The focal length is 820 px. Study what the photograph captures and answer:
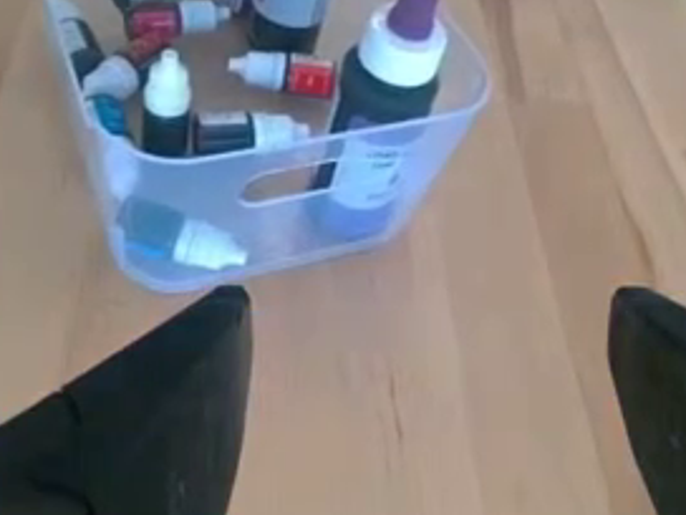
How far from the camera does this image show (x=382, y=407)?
29.3 cm

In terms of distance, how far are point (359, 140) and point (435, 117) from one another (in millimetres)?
28

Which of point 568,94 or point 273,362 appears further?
point 568,94

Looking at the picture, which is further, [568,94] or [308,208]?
[568,94]

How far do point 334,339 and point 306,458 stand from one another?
48 millimetres

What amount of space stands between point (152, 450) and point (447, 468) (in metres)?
0.227

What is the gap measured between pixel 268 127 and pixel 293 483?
0.138 metres

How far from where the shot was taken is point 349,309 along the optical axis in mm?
315

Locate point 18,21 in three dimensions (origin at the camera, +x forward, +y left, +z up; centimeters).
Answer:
(37.4, 15.0, 11.0)

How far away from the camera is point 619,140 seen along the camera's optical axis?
0.410 meters

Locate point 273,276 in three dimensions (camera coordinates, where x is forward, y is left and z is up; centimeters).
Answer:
(31.9, 2.7, -0.7)

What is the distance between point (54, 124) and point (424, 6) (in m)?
0.172

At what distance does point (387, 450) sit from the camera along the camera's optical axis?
0.933ft

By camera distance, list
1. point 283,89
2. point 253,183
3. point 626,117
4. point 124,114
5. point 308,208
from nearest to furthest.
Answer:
point 253,183 < point 308,208 < point 124,114 < point 283,89 < point 626,117

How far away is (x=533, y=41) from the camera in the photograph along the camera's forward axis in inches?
17.59

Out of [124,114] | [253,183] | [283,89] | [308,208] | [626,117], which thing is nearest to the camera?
[253,183]

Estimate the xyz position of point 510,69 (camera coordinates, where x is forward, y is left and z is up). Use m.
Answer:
(0.427, -0.090, 0.101)

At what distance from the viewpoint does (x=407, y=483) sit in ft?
0.913

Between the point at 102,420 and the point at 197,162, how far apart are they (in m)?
0.183

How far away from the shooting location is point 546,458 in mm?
294

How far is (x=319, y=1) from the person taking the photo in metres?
0.357

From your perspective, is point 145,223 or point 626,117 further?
point 626,117

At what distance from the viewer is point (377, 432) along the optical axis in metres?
0.288
